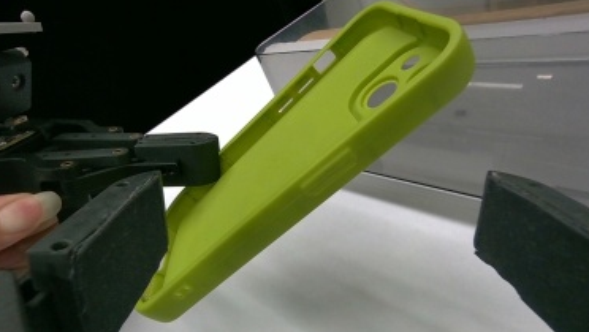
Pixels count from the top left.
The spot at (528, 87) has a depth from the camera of 143 mm.
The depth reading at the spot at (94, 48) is 1140 mm.
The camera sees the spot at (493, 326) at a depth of 149 mm.
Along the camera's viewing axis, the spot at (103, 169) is 159 mm out.
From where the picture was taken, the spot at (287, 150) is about 145 mm away.
